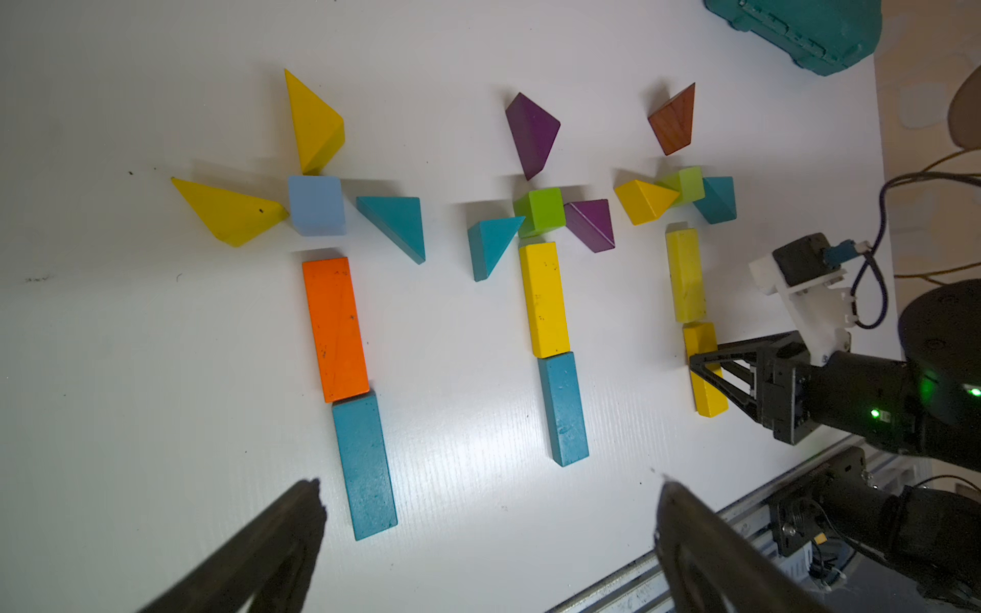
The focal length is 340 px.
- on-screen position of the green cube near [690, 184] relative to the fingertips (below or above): above
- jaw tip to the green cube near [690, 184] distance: 0.34 m
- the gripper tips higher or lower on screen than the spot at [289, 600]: higher
